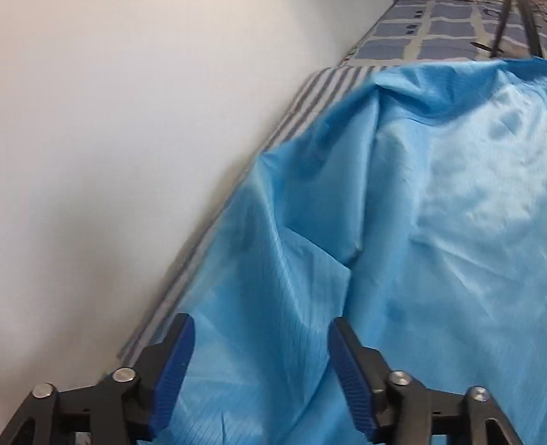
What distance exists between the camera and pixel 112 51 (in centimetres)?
25.7

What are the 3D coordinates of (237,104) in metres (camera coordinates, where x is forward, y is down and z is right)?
(0.403, -0.175, -0.051)

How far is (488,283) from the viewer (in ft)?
0.584

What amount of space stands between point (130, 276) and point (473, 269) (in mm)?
382

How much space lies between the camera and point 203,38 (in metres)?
0.334

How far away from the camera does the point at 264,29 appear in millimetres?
399

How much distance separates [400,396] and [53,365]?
416mm

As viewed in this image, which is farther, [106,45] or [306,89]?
[306,89]

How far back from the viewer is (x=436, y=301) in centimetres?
19.4

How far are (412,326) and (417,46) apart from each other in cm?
50.8

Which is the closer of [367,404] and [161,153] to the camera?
[367,404]

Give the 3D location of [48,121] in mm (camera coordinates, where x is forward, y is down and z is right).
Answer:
(228, -114, -237)

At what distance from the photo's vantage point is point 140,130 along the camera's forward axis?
1.024ft

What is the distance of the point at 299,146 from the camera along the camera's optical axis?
1.058 feet

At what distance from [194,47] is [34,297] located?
0.379 meters

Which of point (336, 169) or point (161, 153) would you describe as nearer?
point (336, 169)

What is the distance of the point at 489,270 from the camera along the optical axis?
0.600 ft

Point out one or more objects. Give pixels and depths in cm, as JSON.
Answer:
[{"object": "blue garment", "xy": [467, 246], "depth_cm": 20.4}]
